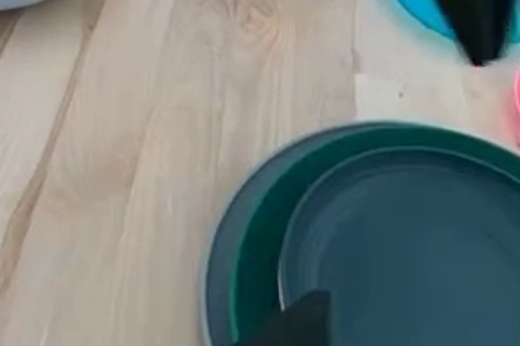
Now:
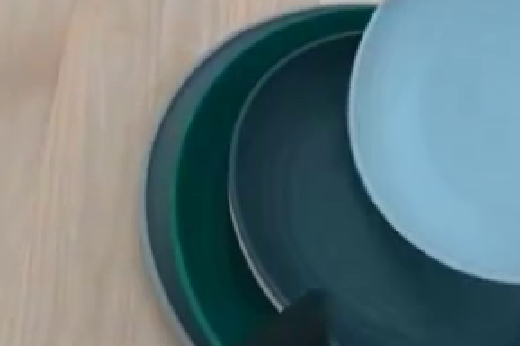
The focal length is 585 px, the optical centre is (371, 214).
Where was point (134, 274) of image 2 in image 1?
out of view
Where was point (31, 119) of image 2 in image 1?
[110, 216]
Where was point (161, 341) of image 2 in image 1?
out of view
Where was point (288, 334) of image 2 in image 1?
on the gripper
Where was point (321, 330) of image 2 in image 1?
on the gripper
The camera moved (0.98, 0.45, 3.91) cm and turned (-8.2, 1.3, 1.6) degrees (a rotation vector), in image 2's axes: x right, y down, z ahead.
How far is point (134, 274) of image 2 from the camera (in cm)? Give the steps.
In image 1: out of view, so can't triangulate
Estimated depth: about 25.6 cm
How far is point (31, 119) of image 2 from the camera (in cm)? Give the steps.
In image 1: (110, 216)
Lens distortion: small
Corrected for the turn = (110, 216) rotated by (8.2, -1.3, -1.6) degrees = (90, 139)
Disparity in x = 90 - 31 = 59 px
Pixels from centre = 90 - 371 = -281 px
Depth = (focal length * move right - pixels from centre * move ahead) / disparity = (585 * 0.98 - (-281) * 3.91) / 59 = (573.3 - (-1098.71)) / 59 = 1672.01 / 59 = 28.3 cm
